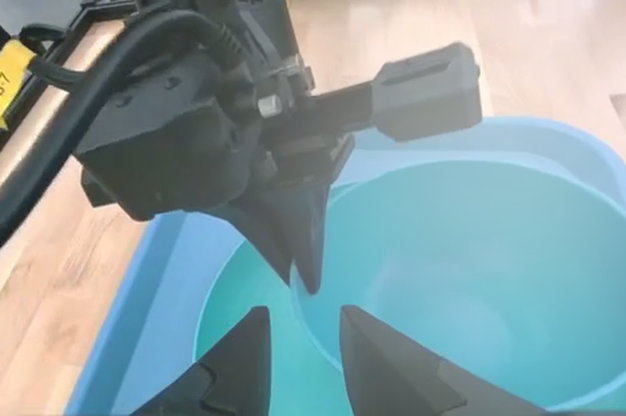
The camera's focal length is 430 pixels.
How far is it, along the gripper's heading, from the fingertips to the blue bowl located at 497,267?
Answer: 0.121 meters from the fingertips.
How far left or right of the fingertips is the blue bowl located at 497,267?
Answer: Around 0.119 meters to the right.
